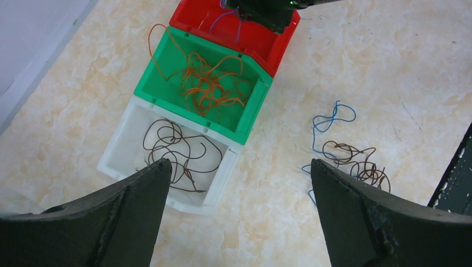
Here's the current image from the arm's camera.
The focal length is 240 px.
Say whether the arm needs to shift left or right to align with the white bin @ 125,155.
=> left
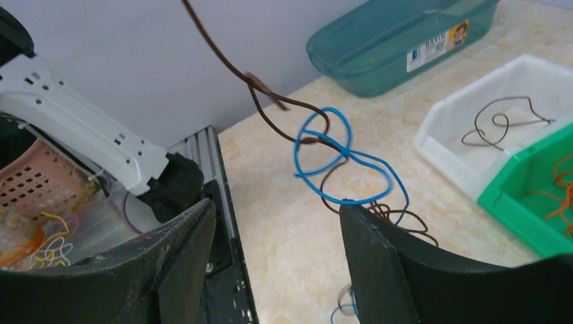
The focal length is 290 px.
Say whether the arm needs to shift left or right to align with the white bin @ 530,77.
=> right
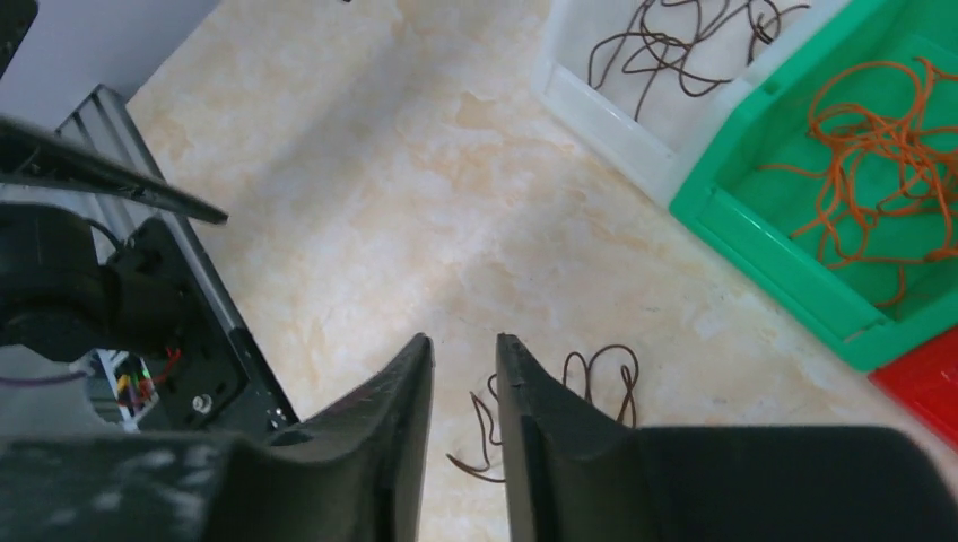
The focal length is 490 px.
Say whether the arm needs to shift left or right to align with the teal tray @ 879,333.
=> right
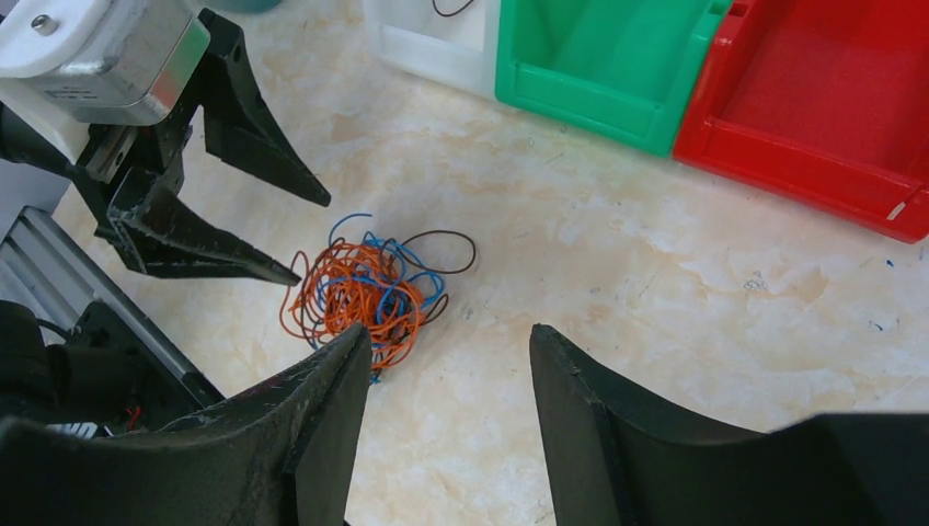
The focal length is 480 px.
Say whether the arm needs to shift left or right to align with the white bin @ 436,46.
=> left
